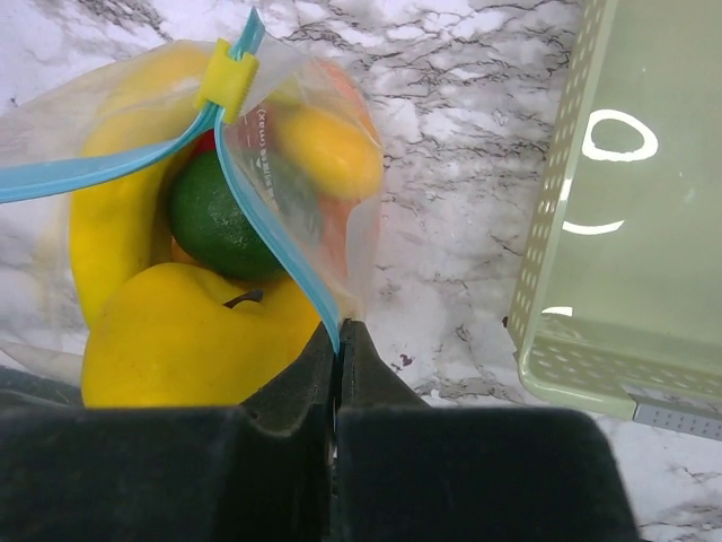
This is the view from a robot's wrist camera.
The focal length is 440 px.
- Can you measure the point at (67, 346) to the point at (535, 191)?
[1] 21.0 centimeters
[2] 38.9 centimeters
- 2
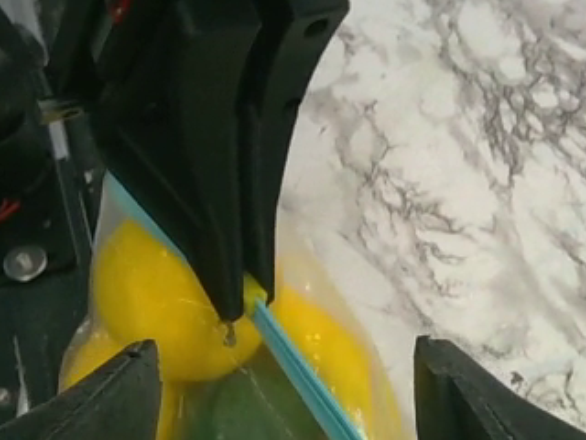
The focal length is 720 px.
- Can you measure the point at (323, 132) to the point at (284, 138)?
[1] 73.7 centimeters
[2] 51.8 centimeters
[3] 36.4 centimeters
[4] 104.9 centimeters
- 3
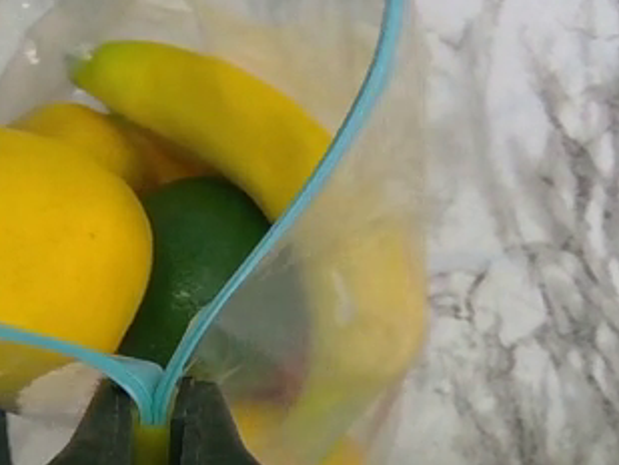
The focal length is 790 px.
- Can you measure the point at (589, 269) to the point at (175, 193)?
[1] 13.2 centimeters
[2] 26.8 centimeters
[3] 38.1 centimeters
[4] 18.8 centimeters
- 2
